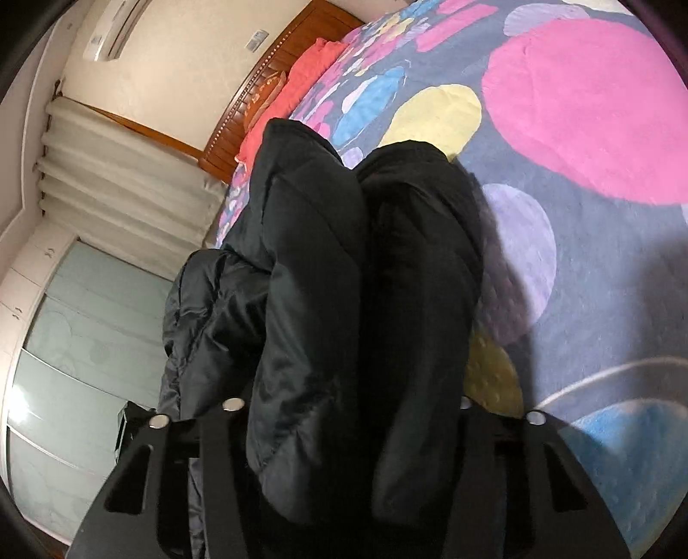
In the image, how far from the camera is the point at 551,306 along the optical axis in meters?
0.071

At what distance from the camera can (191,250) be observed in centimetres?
213.4

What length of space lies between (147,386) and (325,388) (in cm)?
246.6

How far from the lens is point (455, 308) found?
0.271 ft

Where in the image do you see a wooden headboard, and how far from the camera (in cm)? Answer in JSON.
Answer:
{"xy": [244, 91], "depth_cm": 127.5}

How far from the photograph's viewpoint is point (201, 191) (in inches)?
68.46

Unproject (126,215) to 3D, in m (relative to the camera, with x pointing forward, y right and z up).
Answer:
(1.662, -1.961, 0.651)

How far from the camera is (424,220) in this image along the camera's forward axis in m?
0.097

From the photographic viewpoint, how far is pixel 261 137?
1147 mm

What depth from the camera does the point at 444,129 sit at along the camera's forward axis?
0.465 ft

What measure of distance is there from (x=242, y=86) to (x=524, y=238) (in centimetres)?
189.3

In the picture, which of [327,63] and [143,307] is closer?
[327,63]

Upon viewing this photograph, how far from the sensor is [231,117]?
139.2 centimetres

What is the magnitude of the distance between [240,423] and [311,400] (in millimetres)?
29

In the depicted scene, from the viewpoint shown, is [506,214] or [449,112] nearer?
[506,214]

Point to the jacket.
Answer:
(353, 280)

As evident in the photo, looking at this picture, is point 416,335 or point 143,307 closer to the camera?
point 416,335

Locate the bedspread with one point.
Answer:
[580,150]

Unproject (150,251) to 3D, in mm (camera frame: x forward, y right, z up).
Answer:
(2033, -1911, 363)

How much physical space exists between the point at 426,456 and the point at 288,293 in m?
0.062
